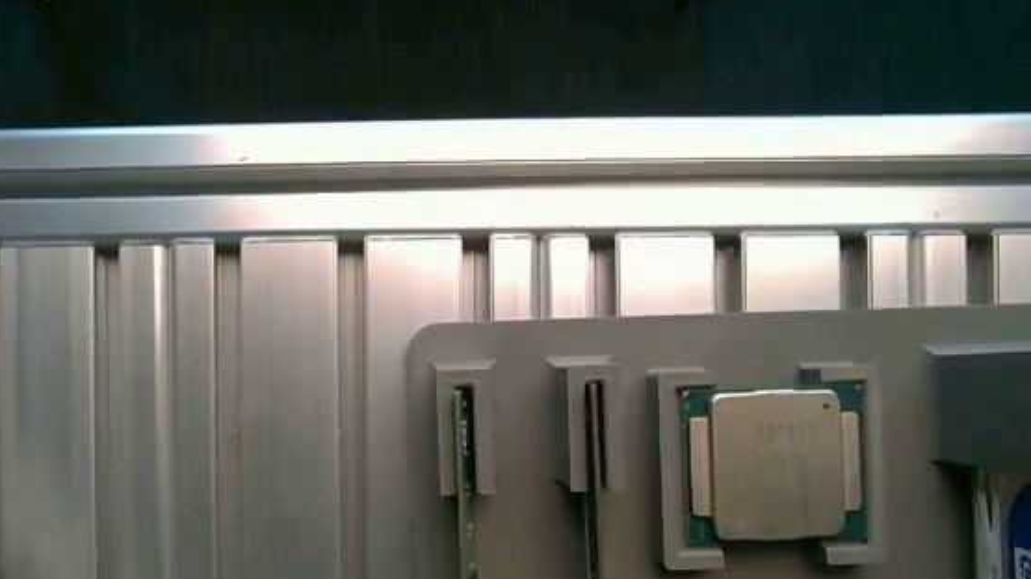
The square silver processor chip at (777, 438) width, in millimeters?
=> 37 millimetres
